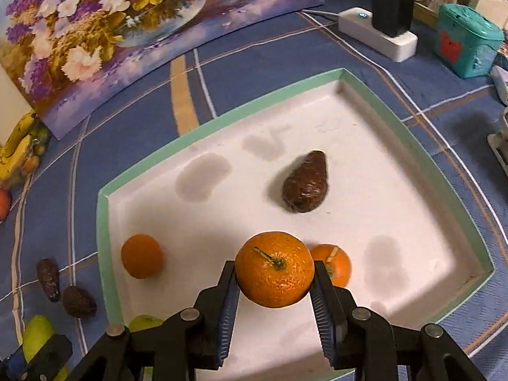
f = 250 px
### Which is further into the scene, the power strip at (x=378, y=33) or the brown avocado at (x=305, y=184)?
The power strip

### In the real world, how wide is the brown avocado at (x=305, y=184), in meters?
0.032 m

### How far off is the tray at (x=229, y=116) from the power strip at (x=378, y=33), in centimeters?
22.5 cm

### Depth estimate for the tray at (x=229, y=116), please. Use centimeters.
22.3 cm

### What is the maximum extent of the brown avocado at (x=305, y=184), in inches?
1.9 in

